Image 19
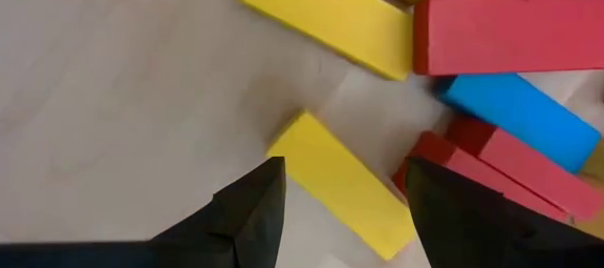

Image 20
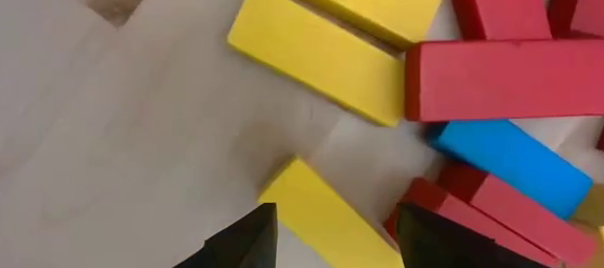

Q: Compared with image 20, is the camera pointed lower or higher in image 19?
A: lower
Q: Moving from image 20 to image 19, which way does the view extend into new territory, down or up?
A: down
